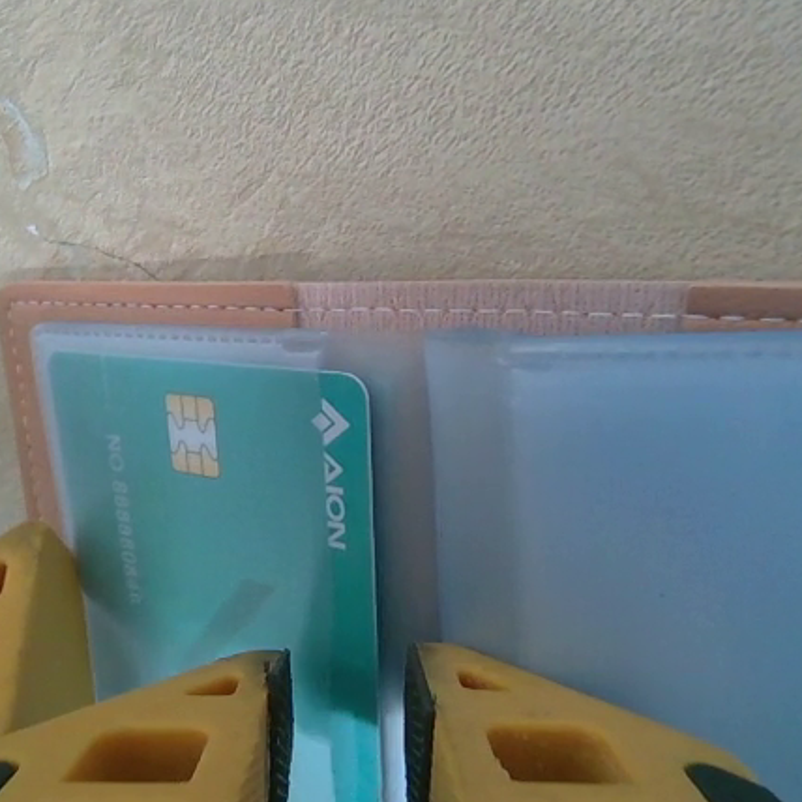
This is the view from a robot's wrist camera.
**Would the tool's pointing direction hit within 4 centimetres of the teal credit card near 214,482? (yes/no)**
Yes

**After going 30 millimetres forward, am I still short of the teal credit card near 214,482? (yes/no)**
No

